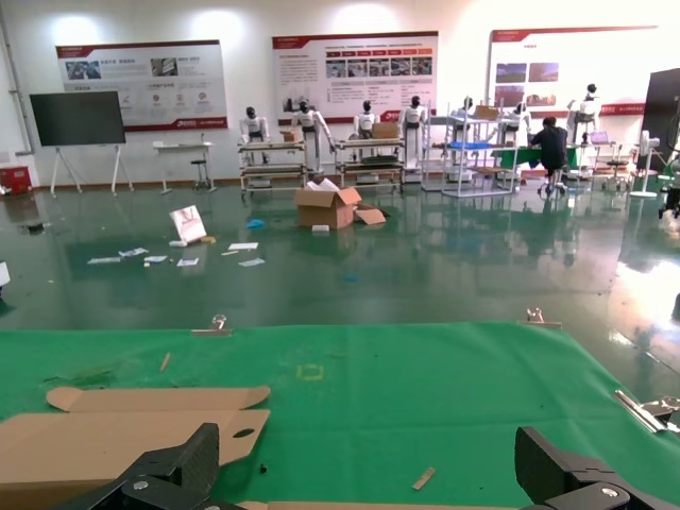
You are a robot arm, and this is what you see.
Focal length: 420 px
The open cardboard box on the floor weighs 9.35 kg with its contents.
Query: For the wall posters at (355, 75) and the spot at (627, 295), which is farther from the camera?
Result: wall posters at (355, 75)
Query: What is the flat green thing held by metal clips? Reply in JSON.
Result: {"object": "green cloth"}
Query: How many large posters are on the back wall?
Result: There are three large posters on the back wall.
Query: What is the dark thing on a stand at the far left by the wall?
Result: It is a large flat screen on a stand.
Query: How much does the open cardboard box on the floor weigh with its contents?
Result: It weighs 9.35 kg with its contents.
